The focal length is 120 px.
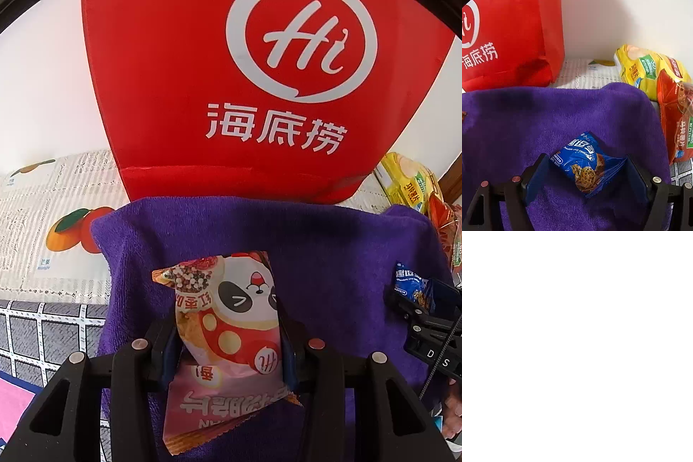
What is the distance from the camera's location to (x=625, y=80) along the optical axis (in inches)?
6.69

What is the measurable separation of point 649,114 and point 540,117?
12.4 centimetres

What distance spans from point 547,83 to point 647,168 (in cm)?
16.9

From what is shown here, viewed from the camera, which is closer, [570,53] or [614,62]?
[614,62]

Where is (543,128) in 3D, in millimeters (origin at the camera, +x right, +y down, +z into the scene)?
(-41, 15, 138)

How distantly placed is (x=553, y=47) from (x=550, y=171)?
0.159 meters

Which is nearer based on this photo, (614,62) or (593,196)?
(593,196)

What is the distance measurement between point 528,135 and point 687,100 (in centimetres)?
19.6

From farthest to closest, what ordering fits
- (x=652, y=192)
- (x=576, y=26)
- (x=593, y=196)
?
1. (x=576, y=26)
2. (x=593, y=196)
3. (x=652, y=192)

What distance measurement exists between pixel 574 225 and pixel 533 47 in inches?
7.72

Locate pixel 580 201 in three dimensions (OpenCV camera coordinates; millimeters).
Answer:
(1, 82, 93)

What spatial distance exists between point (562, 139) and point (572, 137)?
1.1 cm

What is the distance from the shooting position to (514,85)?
0.534 feet

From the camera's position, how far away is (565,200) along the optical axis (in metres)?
0.096

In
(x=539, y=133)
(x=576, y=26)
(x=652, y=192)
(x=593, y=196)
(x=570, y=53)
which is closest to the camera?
(x=652, y=192)

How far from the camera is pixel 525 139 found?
0.132 metres

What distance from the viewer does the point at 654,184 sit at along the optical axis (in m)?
0.057

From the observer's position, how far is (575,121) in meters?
0.136

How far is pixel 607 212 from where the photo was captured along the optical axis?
0.082 meters

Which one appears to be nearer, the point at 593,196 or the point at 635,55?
the point at 593,196

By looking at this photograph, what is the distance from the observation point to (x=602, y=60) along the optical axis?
232mm

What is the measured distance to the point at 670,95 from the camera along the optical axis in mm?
109

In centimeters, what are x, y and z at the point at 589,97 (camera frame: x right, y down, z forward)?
(1.4, -2.0, 13.2)
